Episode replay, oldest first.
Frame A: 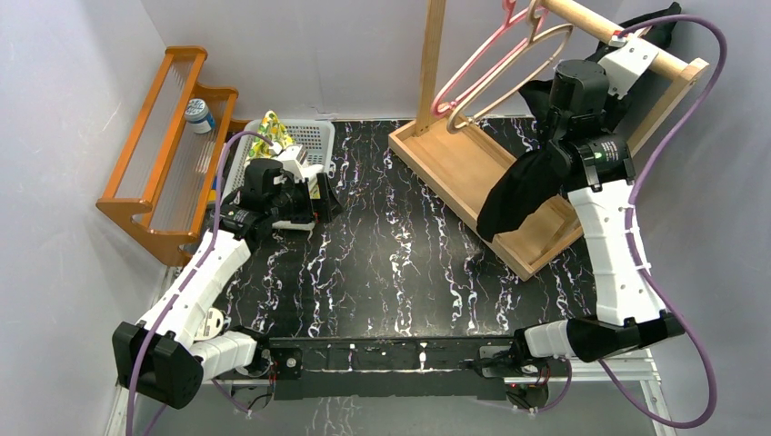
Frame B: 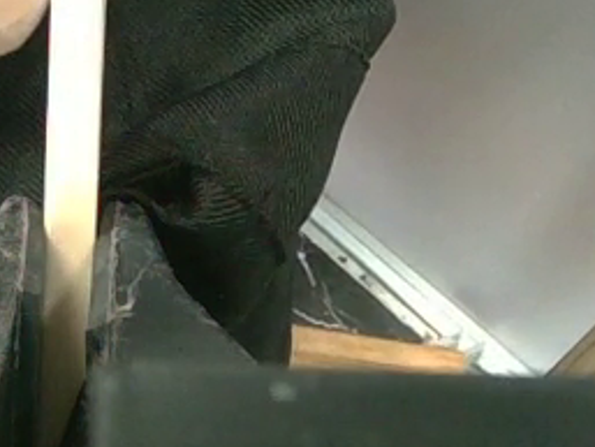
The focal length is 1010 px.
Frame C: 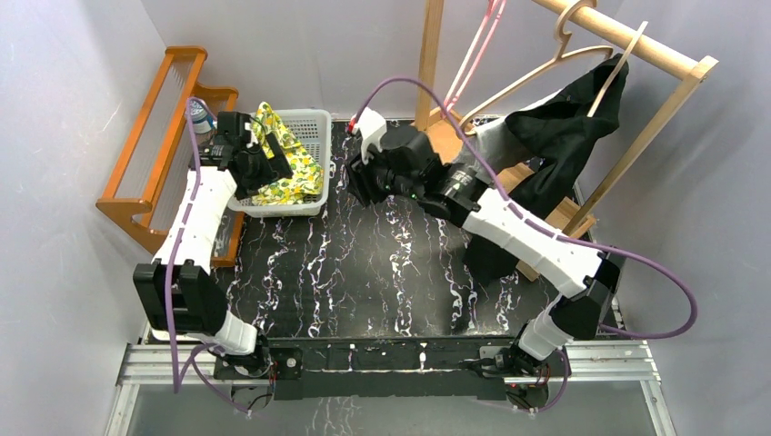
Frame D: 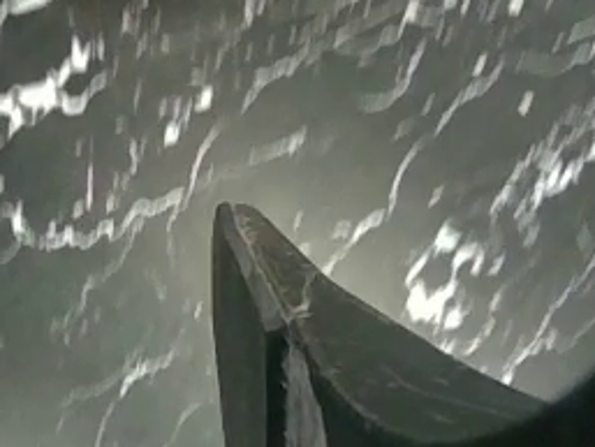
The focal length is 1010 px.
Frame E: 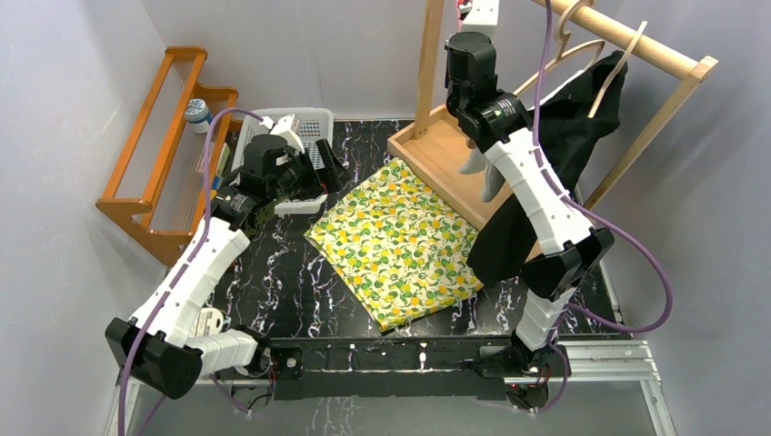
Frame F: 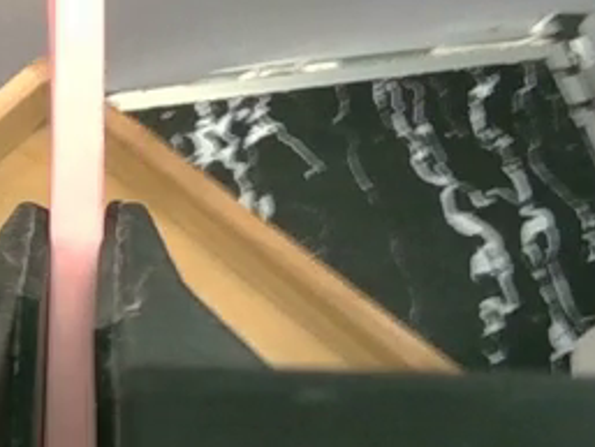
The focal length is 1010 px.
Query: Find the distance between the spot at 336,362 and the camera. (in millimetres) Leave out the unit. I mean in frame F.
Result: 599
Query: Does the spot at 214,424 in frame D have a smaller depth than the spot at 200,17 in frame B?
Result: no
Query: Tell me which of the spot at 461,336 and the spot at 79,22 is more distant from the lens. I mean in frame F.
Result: spot at 461,336
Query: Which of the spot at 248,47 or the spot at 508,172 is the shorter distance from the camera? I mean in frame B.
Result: spot at 248,47
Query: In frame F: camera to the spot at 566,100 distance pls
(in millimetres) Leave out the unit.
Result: 725
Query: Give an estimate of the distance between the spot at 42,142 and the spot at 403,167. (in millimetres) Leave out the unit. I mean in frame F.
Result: 235
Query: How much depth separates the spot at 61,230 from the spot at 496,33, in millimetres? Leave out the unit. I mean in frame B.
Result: 298
